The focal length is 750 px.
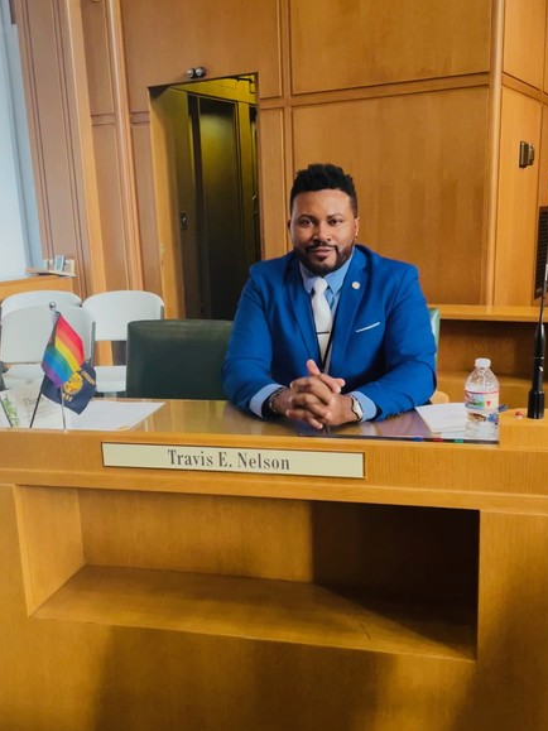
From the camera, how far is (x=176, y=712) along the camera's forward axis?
1776 mm

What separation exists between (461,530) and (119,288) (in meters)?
4.61

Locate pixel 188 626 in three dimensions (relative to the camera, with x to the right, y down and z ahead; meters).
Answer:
(-0.20, 0.61, 1.73)

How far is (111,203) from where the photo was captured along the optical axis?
5860mm

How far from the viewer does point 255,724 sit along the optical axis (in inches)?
68.0

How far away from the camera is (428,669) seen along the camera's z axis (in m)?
1.59

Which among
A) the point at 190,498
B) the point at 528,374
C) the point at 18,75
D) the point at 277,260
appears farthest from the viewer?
the point at 18,75

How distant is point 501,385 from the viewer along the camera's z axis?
4096 mm

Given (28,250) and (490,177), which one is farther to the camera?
(28,250)

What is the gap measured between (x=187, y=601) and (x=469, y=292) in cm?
348

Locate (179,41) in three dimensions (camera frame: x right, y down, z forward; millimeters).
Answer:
(-657, -2266, 5359)

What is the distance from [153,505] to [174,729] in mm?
538

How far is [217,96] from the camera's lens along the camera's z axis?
6.92m

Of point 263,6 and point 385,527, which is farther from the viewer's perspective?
point 263,6

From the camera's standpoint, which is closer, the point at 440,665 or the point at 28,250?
the point at 440,665

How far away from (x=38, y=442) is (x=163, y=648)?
22.2 inches

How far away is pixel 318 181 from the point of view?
221 cm

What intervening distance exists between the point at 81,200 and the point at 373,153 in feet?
7.53

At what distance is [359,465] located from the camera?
5.19 ft

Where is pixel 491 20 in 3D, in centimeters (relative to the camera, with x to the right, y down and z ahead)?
(126, -199, 443)

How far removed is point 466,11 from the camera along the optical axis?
4.48 meters

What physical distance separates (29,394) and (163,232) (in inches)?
162

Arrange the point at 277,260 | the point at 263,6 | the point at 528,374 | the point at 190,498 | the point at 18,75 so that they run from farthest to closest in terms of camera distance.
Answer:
1. the point at 18,75
2. the point at 263,6
3. the point at 528,374
4. the point at 277,260
5. the point at 190,498
